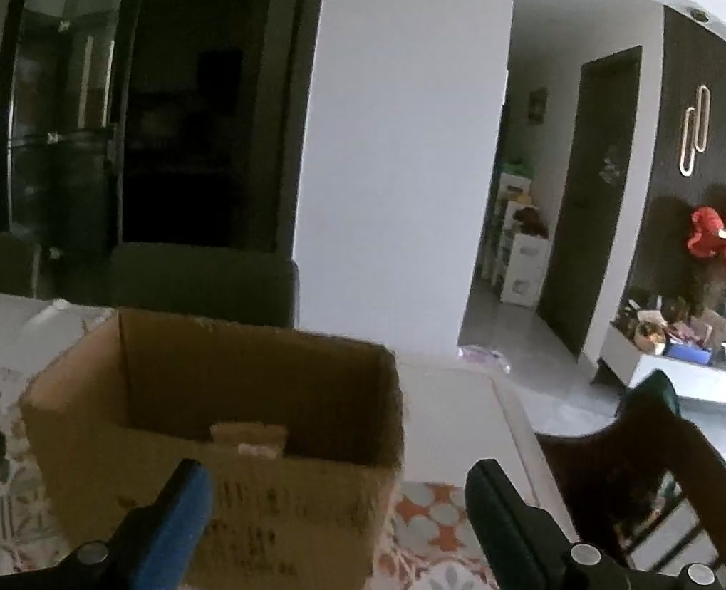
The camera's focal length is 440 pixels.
1. Distance between the spot at pixel column 247, row 121 and the spot at pixel column 527, row 386 please
[metres]
Roughly 1.88 m.
2. Distance between the spot at pixel column 345, row 260 and the spot at pixel column 562, row 175 please
[metres]
Roughly 2.64 m.
3. Distance between the spot at pixel column 511, row 127 and the spot at pixel column 330, row 223 please
[metres]
Roughly 3.43 m.
4. Could you figure out which of the spot at pixel column 247, row 121 and the spot at pixel column 562, row 175 is farther away?
That would be the spot at pixel column 562, row 175.
5. quick q: the spot at pixel column 677, row 224 farther from cam than the spot at pixel column 511, row 127?
no
